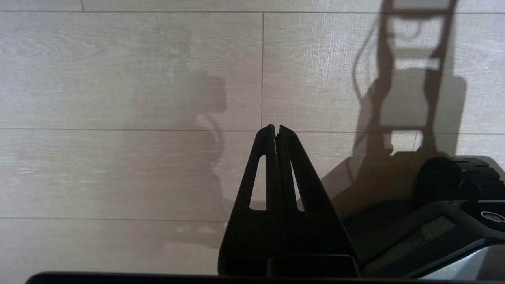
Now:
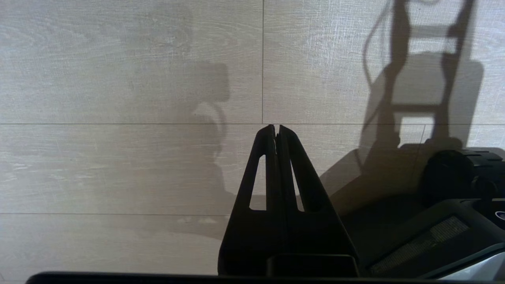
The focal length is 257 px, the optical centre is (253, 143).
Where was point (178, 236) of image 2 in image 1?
[177, 242]
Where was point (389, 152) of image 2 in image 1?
[383, 159]
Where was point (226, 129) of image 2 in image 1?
[226, 136]
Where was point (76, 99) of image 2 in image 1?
[84, 106]
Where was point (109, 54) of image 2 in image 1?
[117, 63]
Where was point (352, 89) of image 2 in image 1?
[346, 99]
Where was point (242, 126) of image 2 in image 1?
[242, 133]
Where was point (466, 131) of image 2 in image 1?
[456, 139]
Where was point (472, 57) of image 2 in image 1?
[456, 70]
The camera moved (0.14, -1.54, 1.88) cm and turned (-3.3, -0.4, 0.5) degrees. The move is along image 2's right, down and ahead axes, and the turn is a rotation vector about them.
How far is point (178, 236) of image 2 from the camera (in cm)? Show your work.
Same point in image 1: (177, 242)
Lens distortion: small
With the camera's turn undone = (177, 242) rotated by (3.3, 0.4, -0.5) degrees = (181, 226)
Shift in y = 226 - 236 = -10 px
Pixels from centre = 226 - 143 = 83 px
Depth = (focal length * move down - pixels from centre * move ahead) / shift = (257 * (-1.54) - 83 * 1.88) / (-10) = (-395.78 - 156.04) / (-10) = -551.82 / (-10) = 55.2 cm
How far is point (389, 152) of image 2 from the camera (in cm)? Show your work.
Same point in image 1: (383, 159)
Lens distortion: small
With the camera's turn undone = (383, 159) rotated by (3.3, 0.4, -0.5) degrees = (385, 143)
Shift in y = 143 - 152 = -9 px, too small to triangulate
Depth: about 46.1 cm
